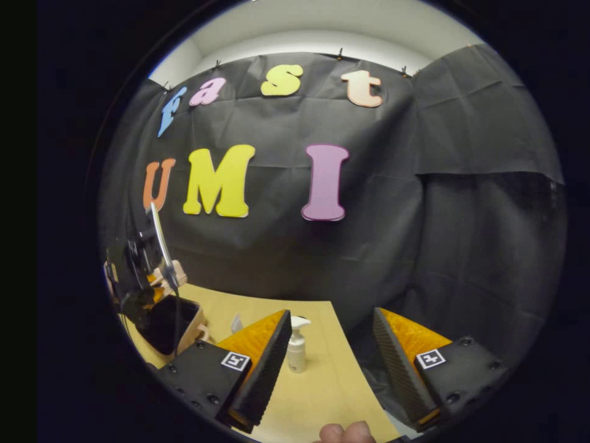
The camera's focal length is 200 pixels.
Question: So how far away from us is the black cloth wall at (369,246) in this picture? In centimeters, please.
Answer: Roughly 78.3 cm

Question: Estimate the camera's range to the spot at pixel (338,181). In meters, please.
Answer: Roughly 0.756 m

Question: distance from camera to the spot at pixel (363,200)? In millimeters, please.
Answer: Roughly 767 mm

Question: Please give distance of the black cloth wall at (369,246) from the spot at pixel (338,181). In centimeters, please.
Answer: Roughly 32.5 cm

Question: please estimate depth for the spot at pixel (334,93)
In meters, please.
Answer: Roughly 0.731 m

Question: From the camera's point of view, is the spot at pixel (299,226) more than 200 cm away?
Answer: No

